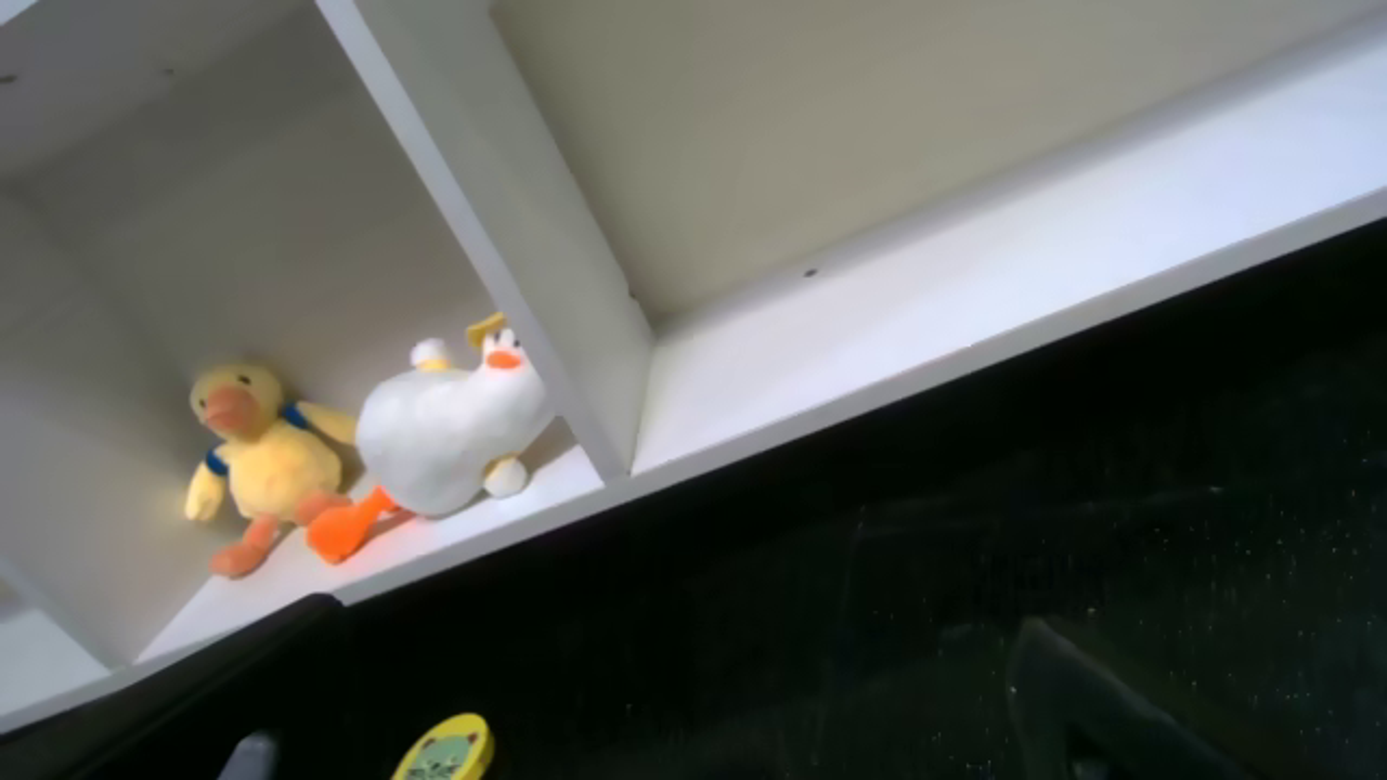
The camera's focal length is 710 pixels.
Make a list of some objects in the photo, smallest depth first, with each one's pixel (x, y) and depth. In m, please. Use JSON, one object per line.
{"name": "white duck plush toy", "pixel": [436, 434], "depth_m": 0.346}
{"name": "yellow duck plush toy", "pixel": [278, 471], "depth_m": 0.443}

